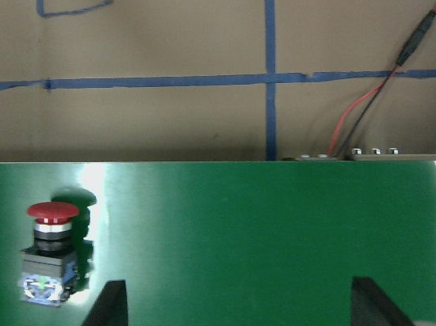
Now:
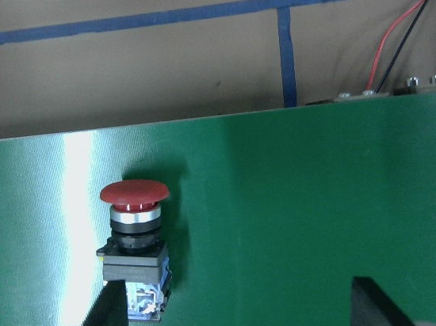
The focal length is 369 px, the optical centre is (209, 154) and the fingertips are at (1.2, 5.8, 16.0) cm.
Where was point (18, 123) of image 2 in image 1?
[58, 150]
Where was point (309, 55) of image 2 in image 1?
[288, 121]
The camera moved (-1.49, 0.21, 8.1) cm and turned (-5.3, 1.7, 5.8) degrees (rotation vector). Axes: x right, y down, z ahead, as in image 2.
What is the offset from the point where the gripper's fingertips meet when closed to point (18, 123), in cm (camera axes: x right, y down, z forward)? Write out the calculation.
Match in image 1: (58, 150)
Lens distortion: small
With the camera's turn undone = (58, 150) rotated by (5.3, -1.7, -5.8) degrees = (43, 132)
Disparity in x = 43 - 18 = 25 px
Pixels from centre = 43 - 209 = -166 px
Depth = (focal length * move right - pixels from centre * move ahead) / disparity = (369 * (-1.49) - (-166) * 8.1) / 25 = (-549.81 - (-1344.6)) / 25 = 794.79 / 25 = 31.8 cm
Right of the camera = (x - centre x) * depth / focal length = (18 - 209) * 31.8 / 369 = -16.5 cm
Down from the camera = (y - centre y) * depth / focal length = (123 - 154) * 31.8 / 369 = -2.7 cm
From the fingertips = (right, down, depth) - fingertips = (-16.5, -2.7, 31.8) - (1.2, 5.8, 16.0) = (-17.7, -8.5, 15.8) cm
If I closed now, would that point be between the fingertips? no
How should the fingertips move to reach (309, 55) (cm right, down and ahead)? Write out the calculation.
Match in image 1: (288, 121)
Lens distortion: small
With the camera's turn undone = (288, 121) rotated by (5.3, -1.7, -5.8) degrees = (272, 79)
Disparity in x = 272 - 309 = -37 px
Pixels from centre = 272 - 209 = 63 px
Depth = (focal length * move right - pixels from centre * move ahead) / disparity = (369 * (-1.49) - 63 * 8.1) / (-37) = (-549.81 - 510.3) / (-37) = -1060.11 / (-37) = 28.7 cm
Right of the camera = (x - centre x) * depth / focal length = (309 - 209) * 28.7 / 369 = 7.8 cm
Down from the camera = (y - centre y) * depth / focal length = (55 - 154) * 28.7 / 369 = -7.7 cm
From the fingertips = (right, down, depth) - fingertips = (7.8, -7.7, 28.7) - (1.2, 5.8, 16.0) = (6.6, -13.5, 12.7) cm
If I closed now, would that point be between the fingertips? no
